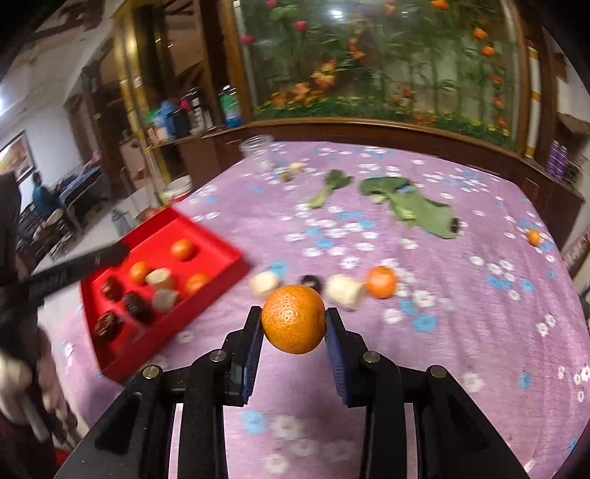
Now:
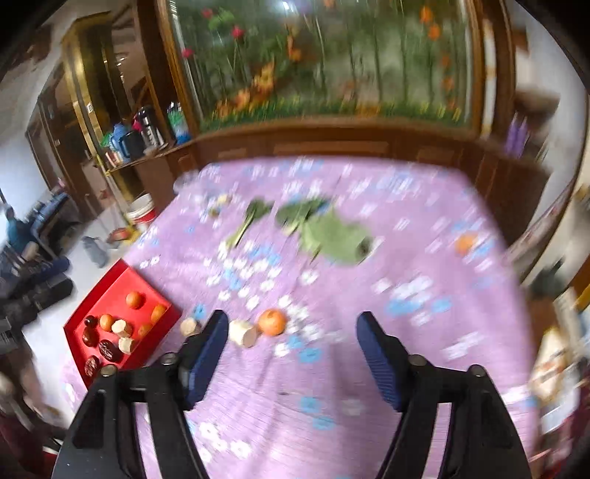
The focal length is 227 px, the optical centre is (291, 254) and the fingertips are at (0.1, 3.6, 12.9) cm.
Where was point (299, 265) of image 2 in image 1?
[396, 232]
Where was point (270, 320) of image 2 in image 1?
[383, 277]
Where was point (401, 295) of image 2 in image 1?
[494, 272]
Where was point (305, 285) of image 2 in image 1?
[406, 251]
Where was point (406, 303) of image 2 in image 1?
[500, 280]
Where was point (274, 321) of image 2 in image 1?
[387, 279]
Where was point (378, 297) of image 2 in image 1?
[475, 271]
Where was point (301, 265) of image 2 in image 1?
[399, 232]
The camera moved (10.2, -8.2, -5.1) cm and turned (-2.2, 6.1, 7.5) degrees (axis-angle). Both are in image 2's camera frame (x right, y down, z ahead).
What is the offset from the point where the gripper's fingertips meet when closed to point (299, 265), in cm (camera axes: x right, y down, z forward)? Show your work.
In image 1: (396, 232)
Lens distortion: too large to triangulate
Depth ~ 37.6 cm
Right of the camera = (x - centre x) * depth / focal length = (299 - 291) * 37.6 / 227 = 1.3 cm
Down from the camera = (y - centre y) * depth / focal length = (265 - 254) * 37.6 / 227 = 1.8 cm
From the fingertips = (right, down, depth) - fingertips = (1.3, 1.8, 37.6) - (0.1, 3.6, 12.9) = (1.2, -1.8, 24.7) cm
Would the fingertips close on that exact spot? no
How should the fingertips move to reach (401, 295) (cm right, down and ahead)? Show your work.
In image 1: (494, 272)
Lens distortion: too large to triangulate
Depth ~ 30.6 cm
Right of the camera ~ 16.4 cm
Down from the camera ~ 6.2 cm
From the fingertips = (right, down, depth) - fingertips = (16.4, 6.2, 30.6) - (0.1, 3.6, 12.9) = (16.3, 2.6, 17.7) cm
Would the fingertips close on that exact spot? no
